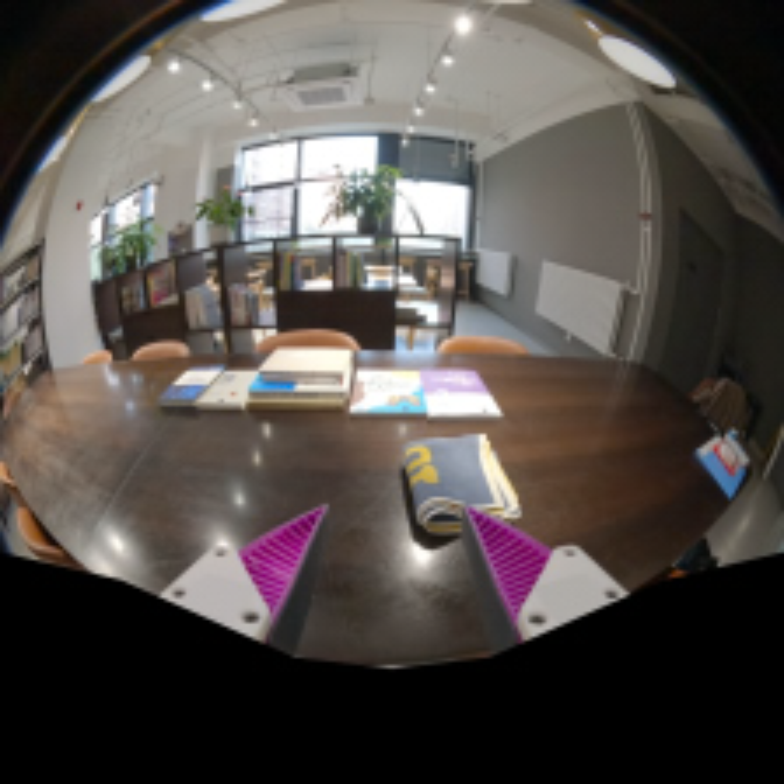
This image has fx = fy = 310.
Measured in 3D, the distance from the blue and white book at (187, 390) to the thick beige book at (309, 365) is 15.5 in.
